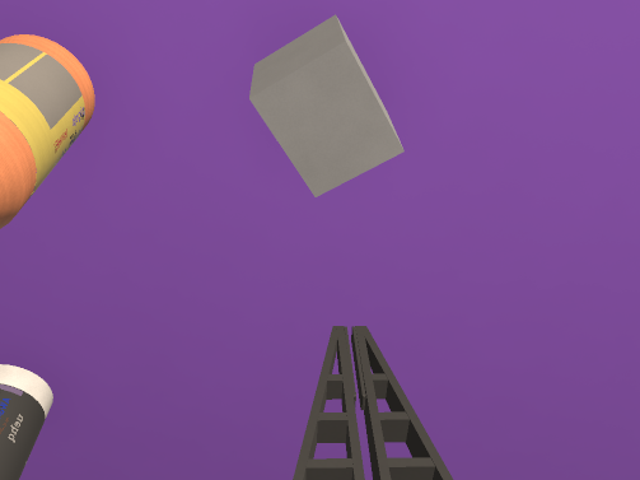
Prompt: Depth-wise, which is further back, the block near [323, 108] or the spot at [112, 122]?
Response: The spot at [112, 122].

Prompt: depth from camera for the spot at [437, 167]
Use inches.
Response: Approx. 11.0 inches.

Prompt: Checking: how far is the spot at [465, 162] from my camera right now? Use inches.
Response: Approx. 10.9 inches.

Prompt: What's the range from the camera to the spot at [611, 310]? Use inches.
Response: Approx. 13.5 inches.

